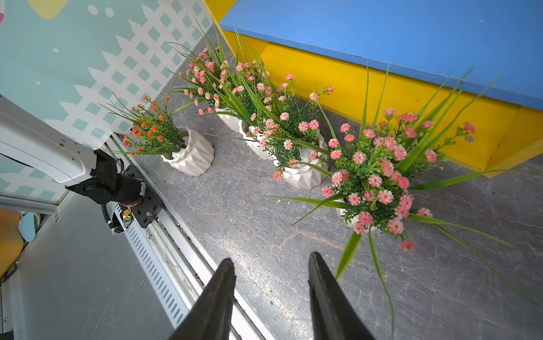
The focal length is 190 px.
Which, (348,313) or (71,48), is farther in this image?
(71,48)

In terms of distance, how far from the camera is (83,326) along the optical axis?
1.407ft

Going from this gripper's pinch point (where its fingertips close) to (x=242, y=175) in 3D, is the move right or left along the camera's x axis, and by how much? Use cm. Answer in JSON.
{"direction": "left", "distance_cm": 5.3}

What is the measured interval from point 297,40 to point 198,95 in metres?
0.19

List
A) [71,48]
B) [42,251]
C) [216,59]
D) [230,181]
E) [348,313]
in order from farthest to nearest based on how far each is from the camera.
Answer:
[42,251] > [71,48] > [230,181] > [216,59] > [348,313]

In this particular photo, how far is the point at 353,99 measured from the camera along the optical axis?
14.63 inches

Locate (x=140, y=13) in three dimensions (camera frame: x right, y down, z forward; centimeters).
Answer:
(-39.3, -43.5, 58.7)

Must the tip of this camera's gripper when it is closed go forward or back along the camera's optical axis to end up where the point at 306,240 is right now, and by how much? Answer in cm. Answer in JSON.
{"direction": "forward", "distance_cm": 22.8}

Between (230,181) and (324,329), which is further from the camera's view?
(230,181)

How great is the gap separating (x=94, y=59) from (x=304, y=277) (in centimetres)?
76.5

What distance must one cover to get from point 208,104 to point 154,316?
0.40m

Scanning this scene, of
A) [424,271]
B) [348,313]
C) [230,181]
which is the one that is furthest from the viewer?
[230,181]

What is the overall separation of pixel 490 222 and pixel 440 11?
25.6 centimetres

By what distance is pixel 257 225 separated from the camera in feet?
1.19

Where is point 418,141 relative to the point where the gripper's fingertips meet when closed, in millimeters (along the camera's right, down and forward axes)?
(133, -70, 72)

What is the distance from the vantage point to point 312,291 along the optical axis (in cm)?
8.2

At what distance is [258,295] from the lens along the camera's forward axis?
0.32 meters

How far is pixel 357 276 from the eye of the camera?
0.923 ft

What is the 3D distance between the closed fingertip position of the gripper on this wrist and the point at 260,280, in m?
0.27

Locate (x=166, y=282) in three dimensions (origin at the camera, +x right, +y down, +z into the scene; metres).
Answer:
(-0.207, 0.225, 0.391)

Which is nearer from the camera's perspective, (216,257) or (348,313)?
(348,313)

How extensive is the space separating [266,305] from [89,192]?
0.38m

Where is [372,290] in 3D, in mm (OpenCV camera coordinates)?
(149, 166, 269)

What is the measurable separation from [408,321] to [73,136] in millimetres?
900

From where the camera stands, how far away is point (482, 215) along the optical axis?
0.835ft

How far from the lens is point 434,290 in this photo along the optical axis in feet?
0.81

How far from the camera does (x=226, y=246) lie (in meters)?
0.37
